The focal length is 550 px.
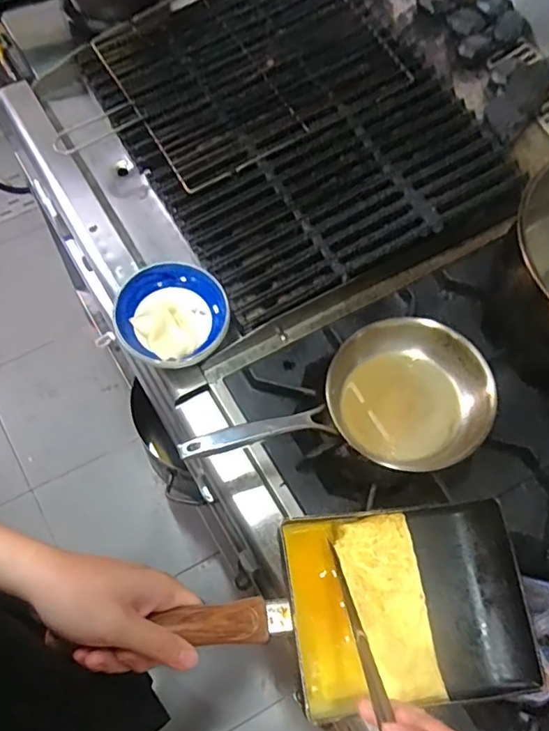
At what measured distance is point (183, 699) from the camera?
49.40 inches

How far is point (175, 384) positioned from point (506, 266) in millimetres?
461

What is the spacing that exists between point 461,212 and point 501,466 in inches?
14.80

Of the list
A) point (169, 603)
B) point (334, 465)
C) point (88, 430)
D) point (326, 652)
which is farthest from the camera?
point (88, 430)

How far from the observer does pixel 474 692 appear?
1.352ft

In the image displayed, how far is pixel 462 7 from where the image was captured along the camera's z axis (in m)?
1.054

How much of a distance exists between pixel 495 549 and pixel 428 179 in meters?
0.605

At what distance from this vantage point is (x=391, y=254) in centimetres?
83.7

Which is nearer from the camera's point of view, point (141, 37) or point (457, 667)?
point (457, 667)

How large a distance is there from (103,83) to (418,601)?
0.972m

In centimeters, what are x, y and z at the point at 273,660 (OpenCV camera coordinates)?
(-0.3, 78.0, 131.0)

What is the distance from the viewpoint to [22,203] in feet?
6.686

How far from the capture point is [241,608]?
1.260ft

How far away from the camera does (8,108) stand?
101.8 centimetres

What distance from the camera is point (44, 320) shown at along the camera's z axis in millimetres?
1819

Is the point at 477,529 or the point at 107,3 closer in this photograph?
the point at 477,529

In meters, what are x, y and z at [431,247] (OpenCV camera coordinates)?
(0.228, -0.155, 0.892)

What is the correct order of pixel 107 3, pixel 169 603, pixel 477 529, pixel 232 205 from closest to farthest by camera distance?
pixel 169 603, pixel 477 529, pixel 232 205, pixel 107 3

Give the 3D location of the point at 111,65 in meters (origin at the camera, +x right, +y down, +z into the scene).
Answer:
(-0.268, -0.457, 0.997)

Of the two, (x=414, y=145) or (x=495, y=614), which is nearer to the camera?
(x=495, y=614)

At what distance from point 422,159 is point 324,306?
0.272m

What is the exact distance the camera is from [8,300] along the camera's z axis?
6.151 feet

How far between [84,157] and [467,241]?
0.615 metres
